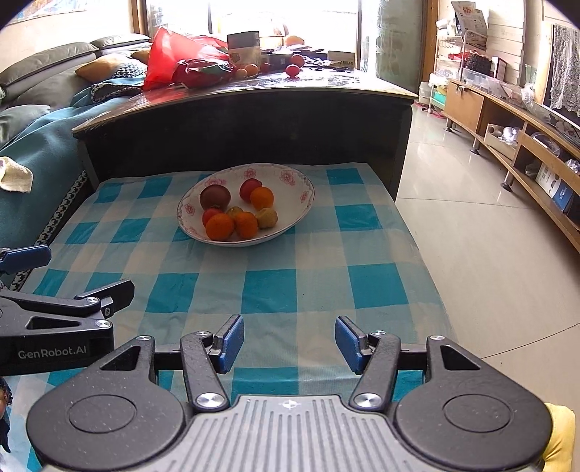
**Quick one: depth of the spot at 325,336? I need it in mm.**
232 mm

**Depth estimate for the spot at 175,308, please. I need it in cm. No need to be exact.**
26 cm

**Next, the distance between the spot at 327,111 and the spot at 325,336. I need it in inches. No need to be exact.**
13 in

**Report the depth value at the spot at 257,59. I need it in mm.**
573 mm

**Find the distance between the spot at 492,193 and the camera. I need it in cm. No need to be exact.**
93 cm

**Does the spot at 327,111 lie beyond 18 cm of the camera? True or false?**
true

